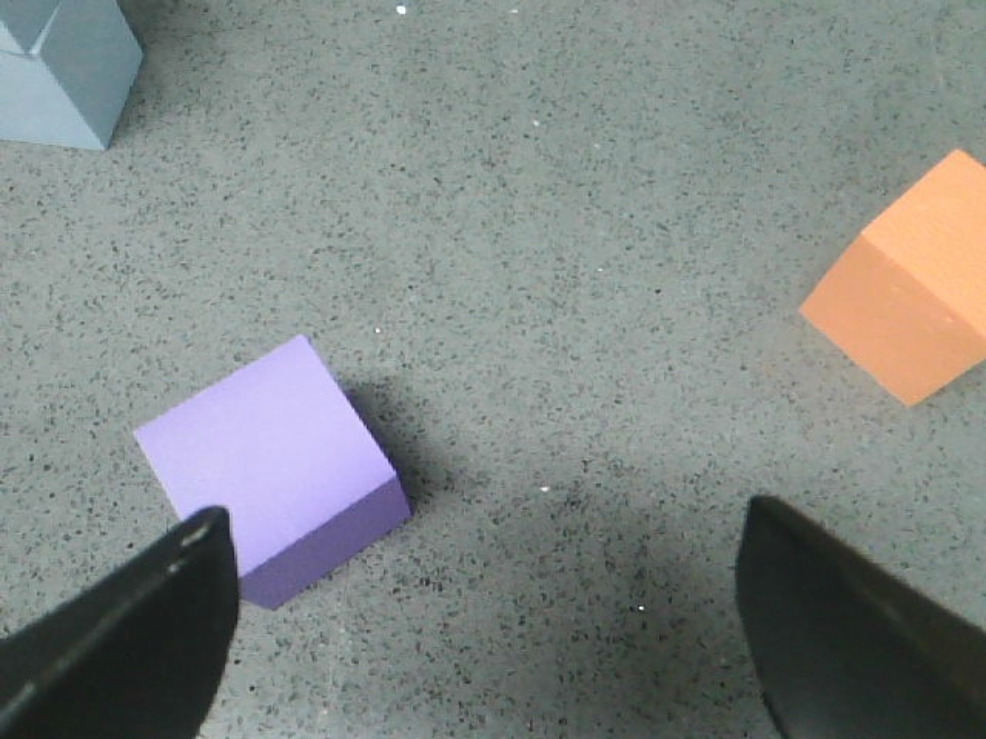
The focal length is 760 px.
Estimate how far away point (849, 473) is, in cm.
29.9
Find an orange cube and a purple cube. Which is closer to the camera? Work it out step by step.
Orange cube: at (909, 285), depth ≈ 27.1 cm
Purple cube: at (270, 462), depth ≈ 23.8 cm
Depths: 23.8 < 27.1
Closer to the camera: purple cube
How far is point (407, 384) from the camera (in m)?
0.311
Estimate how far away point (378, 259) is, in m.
0.335
